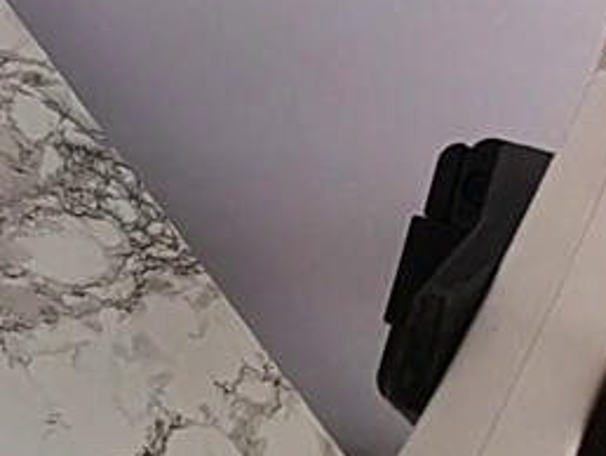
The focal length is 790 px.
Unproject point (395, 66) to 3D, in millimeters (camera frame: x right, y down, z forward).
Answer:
(73, -127, 615)

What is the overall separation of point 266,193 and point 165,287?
13.7 centimetres

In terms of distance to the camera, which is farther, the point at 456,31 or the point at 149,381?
the point at 456,31

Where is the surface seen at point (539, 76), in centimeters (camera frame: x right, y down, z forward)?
(18.1, -12.0, 58.9)

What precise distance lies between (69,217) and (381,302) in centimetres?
27.1

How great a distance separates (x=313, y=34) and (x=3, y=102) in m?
0.246

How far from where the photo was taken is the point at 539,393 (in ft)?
0.292

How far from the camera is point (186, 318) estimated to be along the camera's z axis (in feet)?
1.846

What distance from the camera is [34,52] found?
0.606 m

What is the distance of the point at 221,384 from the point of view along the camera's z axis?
55.2cm

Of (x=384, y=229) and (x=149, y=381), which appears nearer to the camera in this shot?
(x=149, y=381)

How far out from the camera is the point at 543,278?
98 mm

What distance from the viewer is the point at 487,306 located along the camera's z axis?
97 millimetres

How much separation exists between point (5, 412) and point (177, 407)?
0.143 meters

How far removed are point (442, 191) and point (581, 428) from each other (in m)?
0.100

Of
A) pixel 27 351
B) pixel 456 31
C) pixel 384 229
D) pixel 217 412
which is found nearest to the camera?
pixel 27 351

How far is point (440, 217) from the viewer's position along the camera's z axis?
18.0 centimetres

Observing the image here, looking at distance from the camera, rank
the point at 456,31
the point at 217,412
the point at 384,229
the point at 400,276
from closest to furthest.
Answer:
the point at 400,276, the point at 217,412, the point at 456,31, the point at 384,229

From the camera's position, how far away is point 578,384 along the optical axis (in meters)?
0.089

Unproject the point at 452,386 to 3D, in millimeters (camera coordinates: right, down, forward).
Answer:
(18, 19, 92)

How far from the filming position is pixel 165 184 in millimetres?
679

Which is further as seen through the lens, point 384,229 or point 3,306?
point 384,229

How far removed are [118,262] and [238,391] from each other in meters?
0.128
